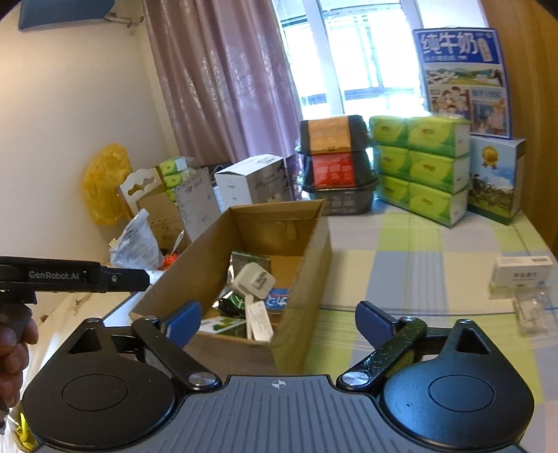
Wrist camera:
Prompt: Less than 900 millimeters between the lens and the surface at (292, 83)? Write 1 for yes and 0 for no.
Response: 0

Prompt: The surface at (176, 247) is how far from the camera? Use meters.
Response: 1.248 meters

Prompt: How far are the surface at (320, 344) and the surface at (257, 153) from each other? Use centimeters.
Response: 150.8 centimeters

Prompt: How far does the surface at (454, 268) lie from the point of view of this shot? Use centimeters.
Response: 41.7 centimeters

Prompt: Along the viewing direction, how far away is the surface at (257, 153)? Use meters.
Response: 1.667 meters

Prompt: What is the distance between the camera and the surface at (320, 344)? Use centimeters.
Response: 36.4 centimeters

